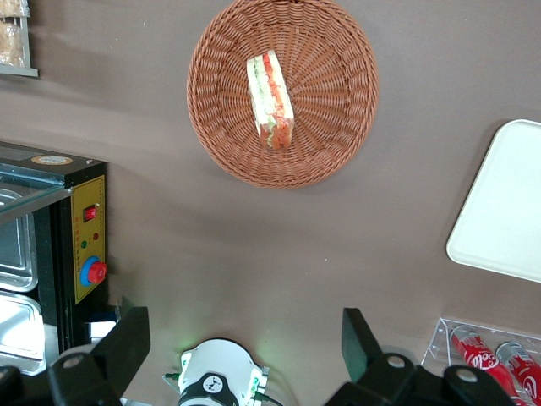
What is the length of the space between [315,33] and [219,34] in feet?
0.488

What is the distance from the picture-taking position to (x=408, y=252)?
62.2 cm

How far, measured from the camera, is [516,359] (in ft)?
2.057

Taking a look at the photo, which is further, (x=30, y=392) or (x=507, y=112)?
(x=507, y=112)

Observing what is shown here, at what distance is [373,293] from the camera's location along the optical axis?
657 millimetres

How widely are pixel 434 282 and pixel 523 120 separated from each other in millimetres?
320

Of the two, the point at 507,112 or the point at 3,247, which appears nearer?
the point at 507,112

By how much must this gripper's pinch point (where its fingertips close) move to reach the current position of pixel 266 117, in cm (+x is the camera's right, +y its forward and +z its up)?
(0.4, 27.8, 17.4)

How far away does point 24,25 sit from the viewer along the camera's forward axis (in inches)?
21.38

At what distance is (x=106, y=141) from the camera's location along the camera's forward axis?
0.610 m

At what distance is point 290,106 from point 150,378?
2.391 feet

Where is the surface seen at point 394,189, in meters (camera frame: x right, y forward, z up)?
(0.217, 0.586, 0.031)

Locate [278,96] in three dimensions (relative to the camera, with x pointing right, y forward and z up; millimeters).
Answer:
(8, 454, 154)

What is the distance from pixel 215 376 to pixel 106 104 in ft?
1.800

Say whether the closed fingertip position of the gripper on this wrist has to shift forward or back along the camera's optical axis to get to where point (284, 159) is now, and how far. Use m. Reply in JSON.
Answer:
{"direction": "forward", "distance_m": 0.409}

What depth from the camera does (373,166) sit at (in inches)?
22.66

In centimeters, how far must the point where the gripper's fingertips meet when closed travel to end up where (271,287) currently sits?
52.5

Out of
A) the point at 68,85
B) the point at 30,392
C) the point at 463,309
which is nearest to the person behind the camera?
the point at 30,392

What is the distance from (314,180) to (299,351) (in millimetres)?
403

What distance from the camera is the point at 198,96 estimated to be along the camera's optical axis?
20.43 inches

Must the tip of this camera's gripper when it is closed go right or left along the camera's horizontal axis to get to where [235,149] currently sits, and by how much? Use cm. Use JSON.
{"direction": "left", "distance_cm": 5.2}

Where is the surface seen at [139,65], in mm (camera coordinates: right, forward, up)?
(-230, 561, 244)

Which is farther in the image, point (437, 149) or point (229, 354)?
point (229, 354)

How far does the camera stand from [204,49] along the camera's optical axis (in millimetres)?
488

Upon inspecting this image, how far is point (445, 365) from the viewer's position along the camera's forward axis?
0.689 m

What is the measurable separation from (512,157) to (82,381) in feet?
2.151

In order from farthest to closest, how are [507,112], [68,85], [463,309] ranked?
[463,309] → [68,85] → [507,112]
